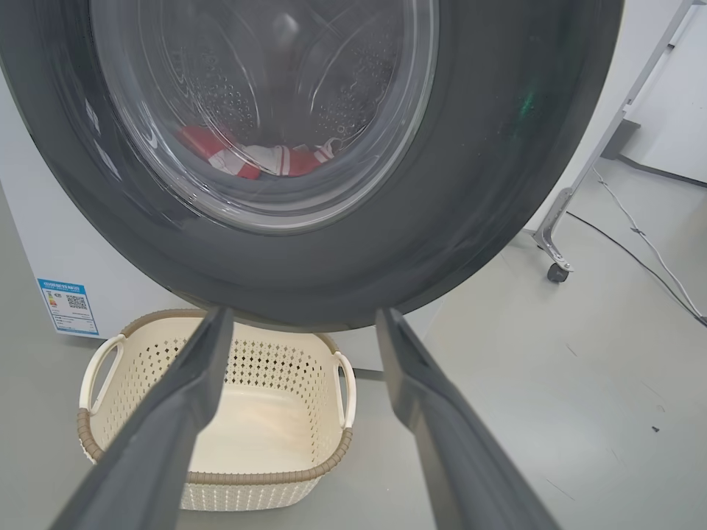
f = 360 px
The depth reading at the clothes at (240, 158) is 460 mm.
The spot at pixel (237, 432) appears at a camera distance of 501 mm.
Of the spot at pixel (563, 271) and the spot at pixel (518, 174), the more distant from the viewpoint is the spot at pixel (563, 271).
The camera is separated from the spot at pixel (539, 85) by 222 mm.
